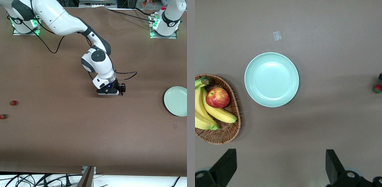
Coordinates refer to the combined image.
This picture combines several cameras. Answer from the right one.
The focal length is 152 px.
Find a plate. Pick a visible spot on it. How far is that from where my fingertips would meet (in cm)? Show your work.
Where the fingertips would meet: at (281, 152), depth ≈ 16.4 cm
Plate: at (271, 79), depth ≈ 56.1 cm
Forward = object depth − fingertip depth = 56.1 − 16.4 = 39.7 cm
Right of the fingertips ≈ -6.4 cm
Down from the fingertips ≈ -12.1 cm
Total distance = √(forward² + right² + down²) = √(39.7² + (-6.4)² + (-12.1)²) = 42.0 cm
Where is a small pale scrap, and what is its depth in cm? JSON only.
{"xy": [277, 36], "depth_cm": 53.5}
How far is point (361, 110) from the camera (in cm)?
57.2
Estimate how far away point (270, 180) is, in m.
0.656
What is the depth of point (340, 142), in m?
0.602
